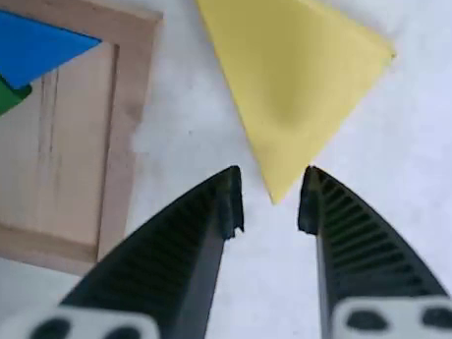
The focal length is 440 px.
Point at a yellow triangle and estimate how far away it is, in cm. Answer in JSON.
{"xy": [286, 66], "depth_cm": 12.8}
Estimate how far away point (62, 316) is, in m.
0.073
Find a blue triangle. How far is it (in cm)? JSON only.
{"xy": [16, 43], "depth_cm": 12.6}
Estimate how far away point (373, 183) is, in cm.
15.4
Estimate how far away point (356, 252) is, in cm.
9.4
